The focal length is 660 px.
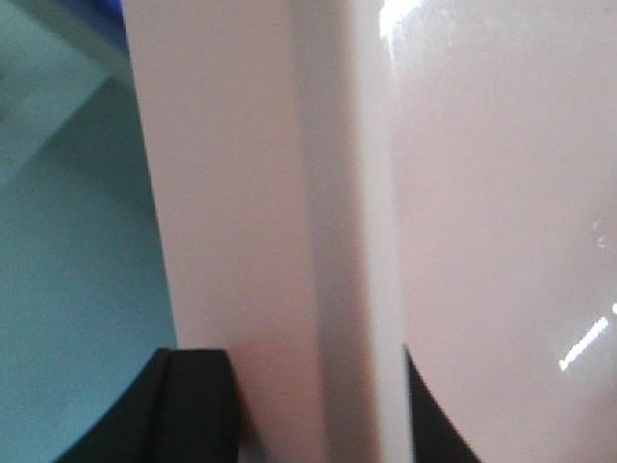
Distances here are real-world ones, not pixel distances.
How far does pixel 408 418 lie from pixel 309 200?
30 millimetres

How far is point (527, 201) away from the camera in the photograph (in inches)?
8.46

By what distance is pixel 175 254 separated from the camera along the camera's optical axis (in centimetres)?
13.2

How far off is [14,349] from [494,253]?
912 millimetres

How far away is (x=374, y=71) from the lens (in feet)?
0.248

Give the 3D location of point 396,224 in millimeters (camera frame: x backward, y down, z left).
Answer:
(-169, -2, -23)

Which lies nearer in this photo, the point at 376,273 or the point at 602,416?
the point at 376,273

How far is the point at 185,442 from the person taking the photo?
0.085 metres

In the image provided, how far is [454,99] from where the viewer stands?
7.76 inches

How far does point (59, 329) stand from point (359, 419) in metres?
0.985

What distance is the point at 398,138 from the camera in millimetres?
166

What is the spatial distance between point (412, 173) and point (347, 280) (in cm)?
10.4

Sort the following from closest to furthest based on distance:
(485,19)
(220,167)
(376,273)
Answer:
(376,273) → (220,167) → (485,19)

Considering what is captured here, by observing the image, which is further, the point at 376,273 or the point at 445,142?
the point at 445,142

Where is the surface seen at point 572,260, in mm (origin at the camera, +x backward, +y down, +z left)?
(-220, 9, -86)

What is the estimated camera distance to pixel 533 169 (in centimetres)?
21.7

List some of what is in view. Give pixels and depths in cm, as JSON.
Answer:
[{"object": "green-grey floor", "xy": [2, 268], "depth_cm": 98.0}]

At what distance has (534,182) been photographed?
21.7 cm
